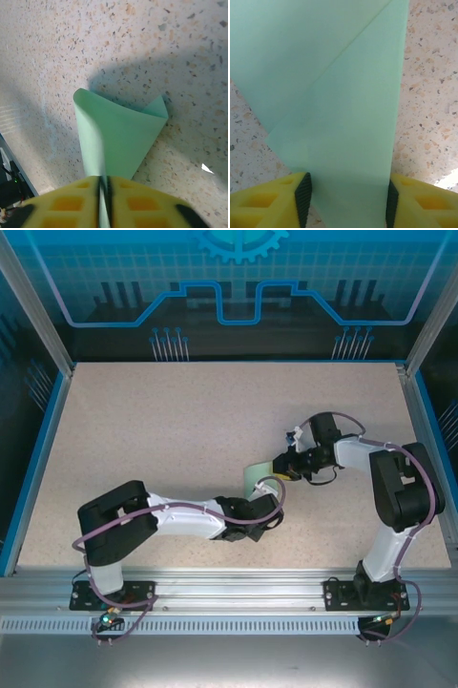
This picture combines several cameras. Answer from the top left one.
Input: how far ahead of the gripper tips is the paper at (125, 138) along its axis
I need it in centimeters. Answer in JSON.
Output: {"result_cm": 3}
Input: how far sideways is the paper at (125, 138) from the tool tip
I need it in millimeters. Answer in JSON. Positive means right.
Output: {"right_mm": 13}
